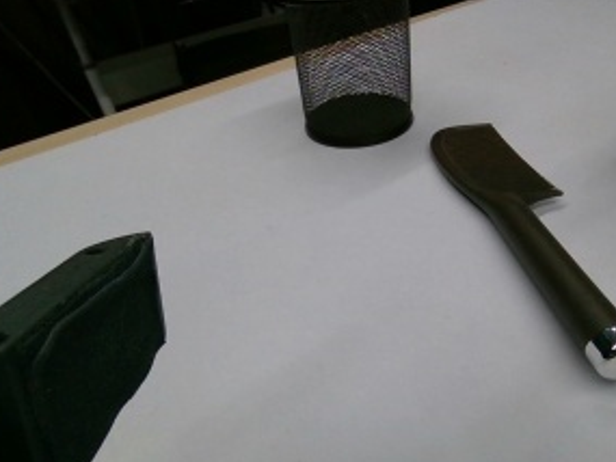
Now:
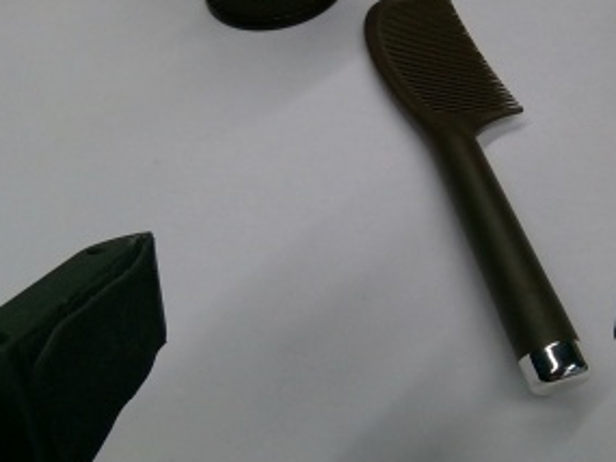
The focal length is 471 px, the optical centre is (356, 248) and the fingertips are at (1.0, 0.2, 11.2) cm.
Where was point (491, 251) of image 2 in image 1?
[550, 272]
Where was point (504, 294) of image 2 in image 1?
[564, 299]
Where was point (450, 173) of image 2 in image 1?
[510, 227]
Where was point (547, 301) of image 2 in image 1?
[600, 300]
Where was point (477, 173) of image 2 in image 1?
[531, 225]
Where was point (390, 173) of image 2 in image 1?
[458, 236]
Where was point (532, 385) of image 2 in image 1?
[598, 365]
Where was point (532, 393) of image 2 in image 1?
[600, 376]
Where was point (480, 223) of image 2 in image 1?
[539, 255]
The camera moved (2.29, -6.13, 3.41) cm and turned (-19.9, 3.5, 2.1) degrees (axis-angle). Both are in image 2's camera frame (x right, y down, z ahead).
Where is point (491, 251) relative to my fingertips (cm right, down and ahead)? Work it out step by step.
Same point in image 1: (550, 272)
Lens distortion: small
With the camera's turn undone = (550, 272) rotated by (19.9, -3.5, -2.1) degrees = (523, 99)
Shift in y = 99 - 251 = -152 px
Pixels from centre = 99 - 248 = -149 px
Depth = (focal length · move down - pixels from centre · move ahead) / shift = (471 · (-6.13) - (-149) · 3.41) / (-152) = (-2887.23 - (-508.09)) / (-152) = -2379.14 / (-152) = 15.7 cm
Right of the camera = (x - centre x) · depth / focal length = (491 - 356) · 15.7 / 471 = 4.5 cm
Down from the camera = (y - centre y) · depth / focal length = (251 - 248) · 15.7 / 471 = 0.1 cm
From the fingertips = (right, down, depth) - fingertips = (4.5, 0.1, 15.7) - (1.0, 0.2, 11.2) = (3.5, -0.1, 4.5) cm
If I closed now, would that point be between the fingertips? no
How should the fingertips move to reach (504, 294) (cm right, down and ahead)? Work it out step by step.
Same point in image 1: (564, 299)
Lens distortion: small
With the camera's turn undone = (564, 299) rotated by (19.9, -3.5, -2.1) degrees = (534, 126)
Shift in y = 126 - 294 = -168 px
Pixels from centre = 126 - 248 = -122 px
Depth = (focal length · move down - pixels from centre · move ahead) / shift = (471 · (-6.13) - (-122) · 3.41) / (-168) = (-2887.23 - (-416.02)) / (-168) = -2471.21 / (-168) = 14.7 cm
Right of the camera = (x - centre x) · depth / focal length = (504 - 356) · 14.7 / 471 = 4.6 cm
Down from the camera = (y - centre y) · depth / focal length = (294 - 248) · 14.7 / 471 = 1.4 cm
From the fingertips = (right, down, depth) - fingertips = (4.6, 1.4, 14.7) - (1.0, 0.2, 11.2) = (3.6, 1.2, 3.5) cm
If I closed now, would that point be between the fingertips? no
